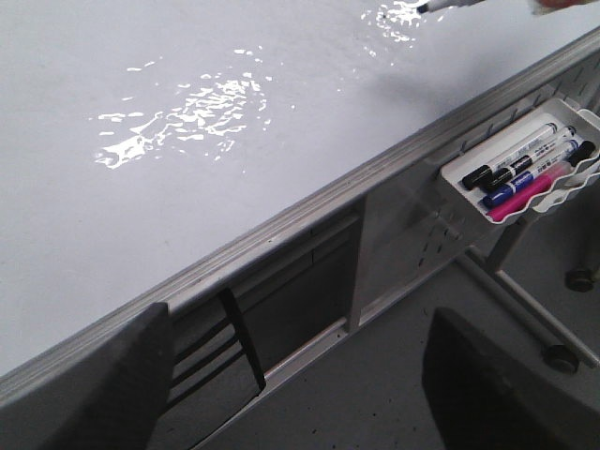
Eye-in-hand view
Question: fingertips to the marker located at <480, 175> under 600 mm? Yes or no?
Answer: Yes.

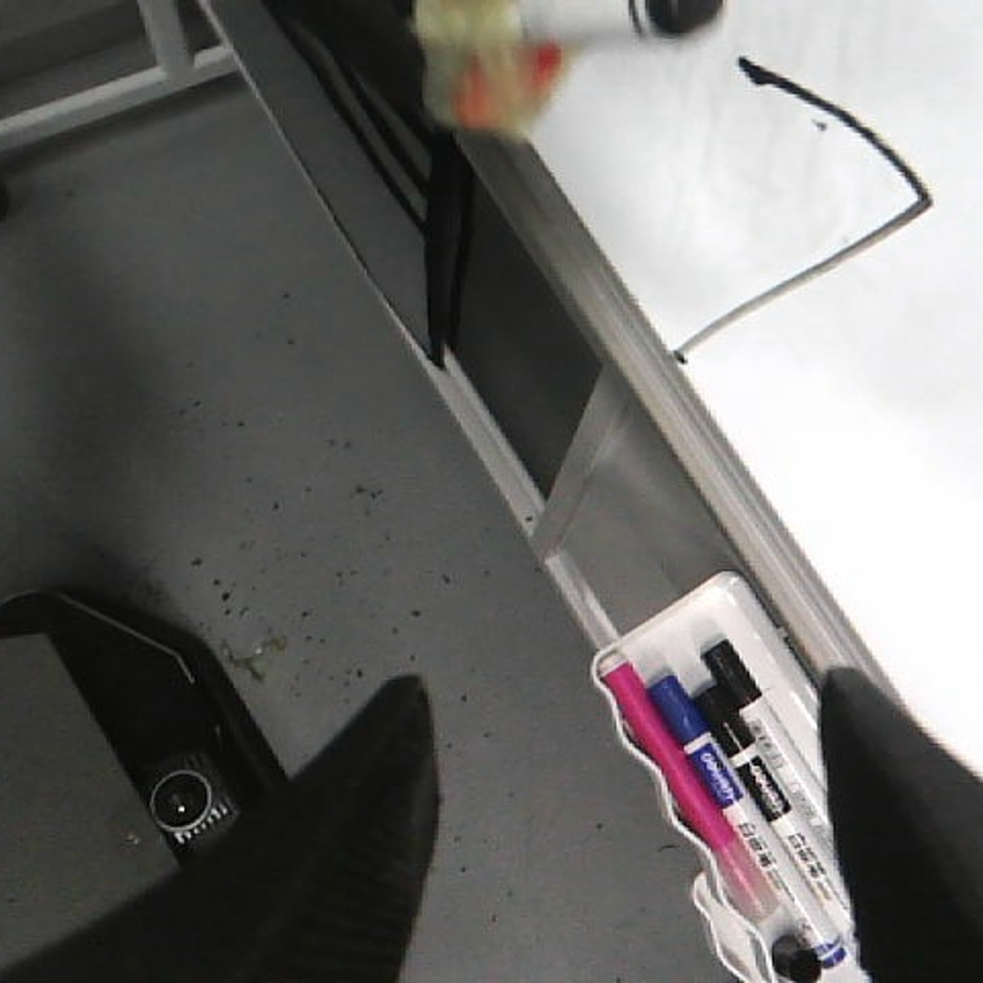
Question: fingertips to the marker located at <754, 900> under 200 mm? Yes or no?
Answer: No.

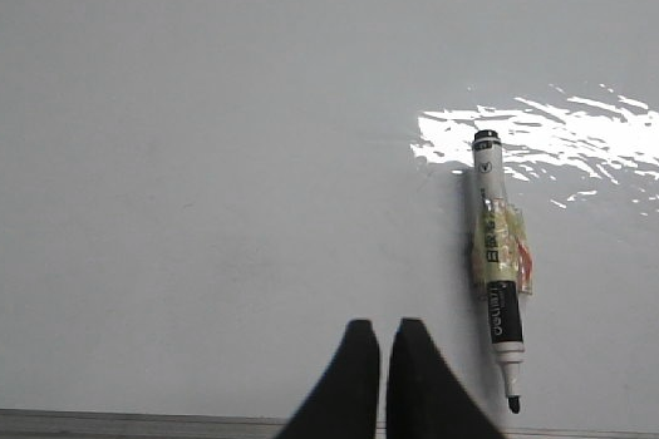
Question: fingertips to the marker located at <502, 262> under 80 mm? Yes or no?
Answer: No.

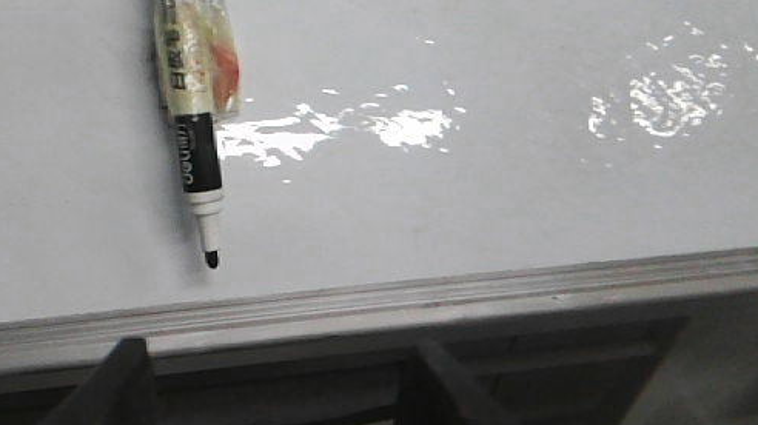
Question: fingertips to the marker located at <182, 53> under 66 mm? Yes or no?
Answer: No.

